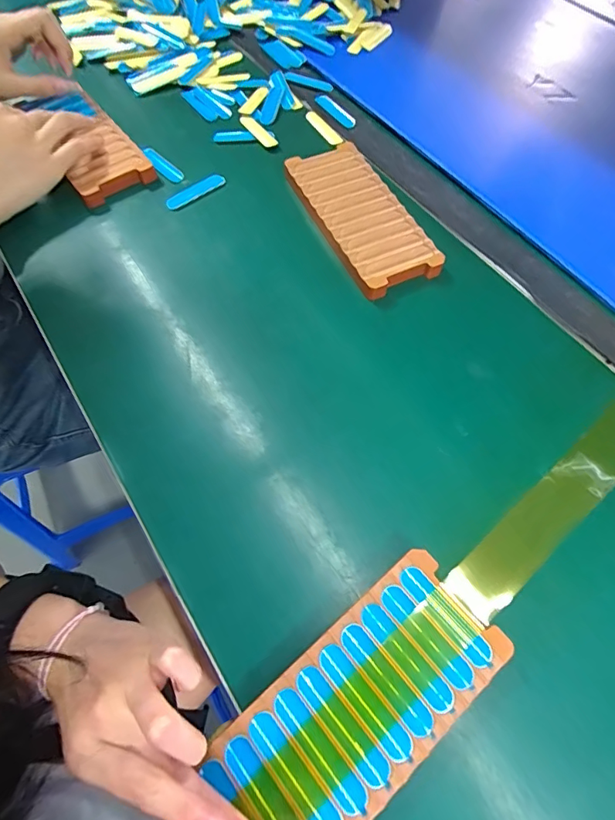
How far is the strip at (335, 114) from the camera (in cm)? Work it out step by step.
Opposite edges: (316, 96), (354, 127)
Real size: about 5.3 cm
Apparent size = sqrt((354 - 316)^2 + (127 - 96)^2) = 49 px
Focal length: about 450 px
Distance from the camera = focal length * real size / apparent size = 450 * 5.3 / 49 = 48.7 cm
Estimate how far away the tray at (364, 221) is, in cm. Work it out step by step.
Opposite edges: (291, 157), (385, 295)
Real size: about 15.1 cm
Apparent size = sqrt((385 - 291)^2 + (295 - 157)^2) = 167 px
Distance from the camera = focal length * real size / apparent size = 450 * 15.1 / 167 = 40.7 cm
